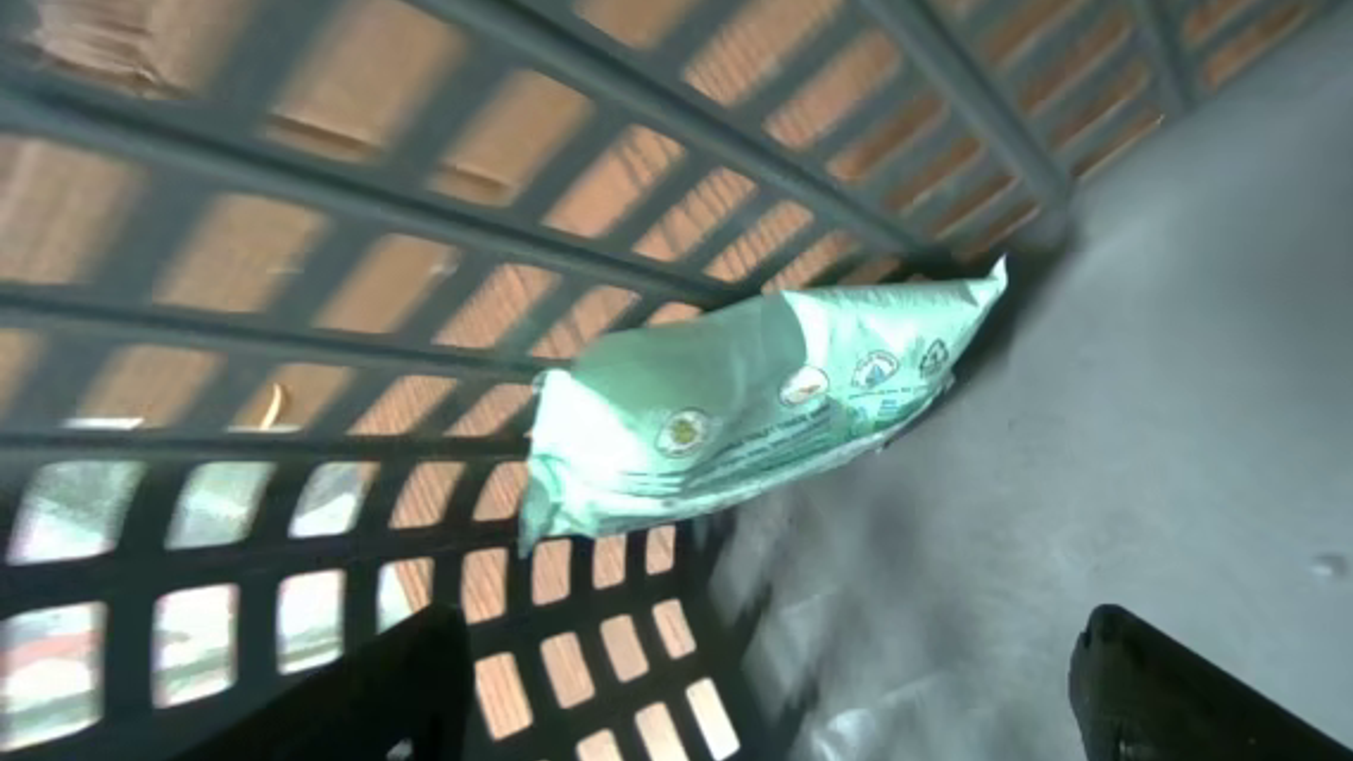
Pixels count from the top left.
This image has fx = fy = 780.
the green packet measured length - 11.4 cm
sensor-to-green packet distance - 17.0 cm
